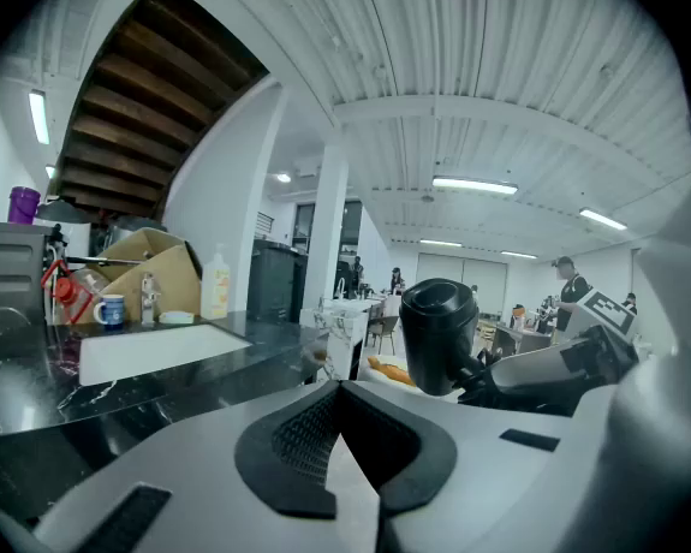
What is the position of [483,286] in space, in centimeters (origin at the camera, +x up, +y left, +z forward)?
(-24.7, -412.3, 471.4)

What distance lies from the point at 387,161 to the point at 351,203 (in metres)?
2.946

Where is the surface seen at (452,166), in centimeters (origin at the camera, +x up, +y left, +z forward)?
(159.8, -153.7, 222.7)

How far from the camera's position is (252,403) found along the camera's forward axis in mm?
68

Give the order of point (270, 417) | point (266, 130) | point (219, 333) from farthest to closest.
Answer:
point (266, 130) → point (219, 333) → point (270, 417)

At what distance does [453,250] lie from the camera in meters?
4.975

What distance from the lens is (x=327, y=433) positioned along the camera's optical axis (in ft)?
0.259

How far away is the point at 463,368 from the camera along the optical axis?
5.87 inches

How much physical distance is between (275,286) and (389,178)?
266.5 centimetres

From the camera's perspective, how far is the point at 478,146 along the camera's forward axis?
67.01 inches

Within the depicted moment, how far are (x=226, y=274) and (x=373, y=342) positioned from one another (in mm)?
2789

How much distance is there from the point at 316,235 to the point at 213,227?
0.971 metres

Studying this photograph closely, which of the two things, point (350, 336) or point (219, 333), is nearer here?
point (219, 333)

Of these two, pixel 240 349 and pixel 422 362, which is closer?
pixel 422 362

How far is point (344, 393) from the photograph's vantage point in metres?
0.091

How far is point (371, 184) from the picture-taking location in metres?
3.194

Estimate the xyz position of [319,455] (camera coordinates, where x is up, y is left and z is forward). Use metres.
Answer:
(-0.093, 0.013, 0.069)

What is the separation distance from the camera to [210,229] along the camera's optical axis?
3.979 ft

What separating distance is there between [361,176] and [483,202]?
93.21 inches

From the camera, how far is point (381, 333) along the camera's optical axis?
8.595 ft

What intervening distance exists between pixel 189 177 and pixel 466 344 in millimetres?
2537

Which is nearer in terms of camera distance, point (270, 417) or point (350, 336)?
point (270, 417)

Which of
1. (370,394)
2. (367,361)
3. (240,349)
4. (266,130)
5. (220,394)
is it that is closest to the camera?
(370,394)
